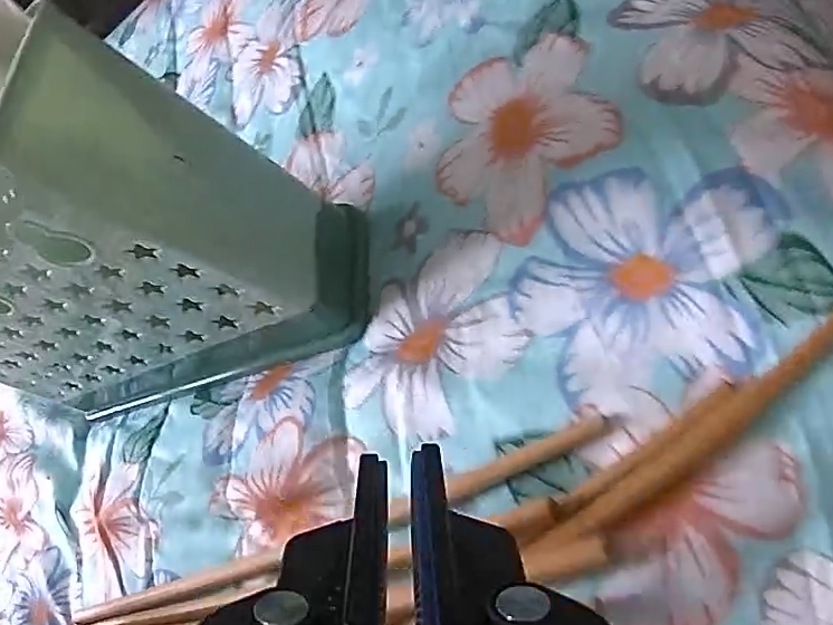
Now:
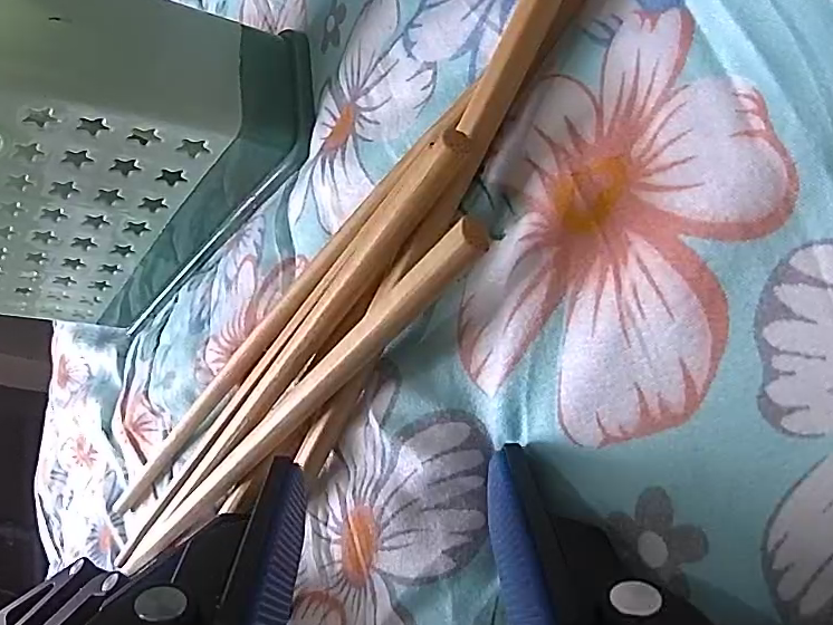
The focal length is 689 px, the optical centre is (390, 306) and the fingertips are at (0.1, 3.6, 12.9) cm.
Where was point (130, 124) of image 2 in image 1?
[220, 279]
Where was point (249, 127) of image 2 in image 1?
[318, 304]
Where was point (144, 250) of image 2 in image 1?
[155, 365]
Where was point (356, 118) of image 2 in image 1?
[441, 345]
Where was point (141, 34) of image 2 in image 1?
[251, 195]
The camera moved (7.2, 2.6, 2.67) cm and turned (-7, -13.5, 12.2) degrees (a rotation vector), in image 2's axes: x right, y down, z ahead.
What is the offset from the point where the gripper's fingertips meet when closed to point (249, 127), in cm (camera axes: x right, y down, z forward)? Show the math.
In image 1: (318, 304)
Lens distortion: small
Corrected for the turn = (318, 304) rotated by (7, 13.5, -12.2) degrees = (472, 218)
Parallax in x = 472 − 249 = 223 px
Pixels from centre = 472 − 390 = 82 px
Depth = (focal length × move right − pixels from centre × move ahead) / parallax = (689 × 7.2 − 82 × 2.67) / 223 = (4960.8 − 218.94) / 223 = 4741.86 / 223 = 21.3 cm
Right of the camera ≈ -4.5 cm
Down from the camera ≈ -5.7 cm
From the fingertips = (right, down, depth) − fingertips = (-4.5, -5.7, 21.3) − (0.1, 3.6, 12.9) = (-4.6, -9.3, 8.4) cm
Is that point where the fingertips would close? no
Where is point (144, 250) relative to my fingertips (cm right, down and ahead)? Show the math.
In image 1: (155, 365)
Lens distortion: small
Corrected for the turn = (155, 365) rotated by (7, 13.5, -12.2) degrees = (333, 309)
Parallax in x = 333 − 144 = 189 px
Pixels from centre = 333 − 390 = -57 px
Depth = (focal length × move right − pixels from centre × move ahead) / parallax = (689 × 7.2 − (-57) × 2.67) / 189 = (4960.8 − (-152.19)) / 189 = 5112.99 / 189 = 27.1 cm
Right of the camera ≈ -10.1 cm
Down from the camera ≈ -2.3 cm
From the fingertips = (right, down, depth) − fingertips = (-10.1, -2.3, 27.1) − (0.1, 3.6, 12.9) = (-10.2, -5.9, 14.2) cm
Is that point where the fingertips would close? no
